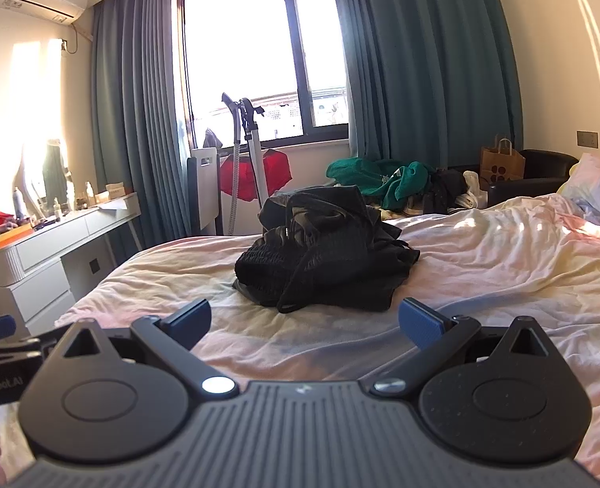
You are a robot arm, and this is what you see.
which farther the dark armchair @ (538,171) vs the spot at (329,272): dark armchair @ (538,171)
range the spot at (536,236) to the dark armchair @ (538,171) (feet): 4.3
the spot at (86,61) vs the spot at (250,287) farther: spot at (86,61)
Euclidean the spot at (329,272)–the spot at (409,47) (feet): 5.8
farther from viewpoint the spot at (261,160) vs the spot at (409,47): spot at (409,47)
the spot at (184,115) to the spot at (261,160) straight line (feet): 3.4
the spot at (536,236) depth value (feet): 1.8
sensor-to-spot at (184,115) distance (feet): 6.0
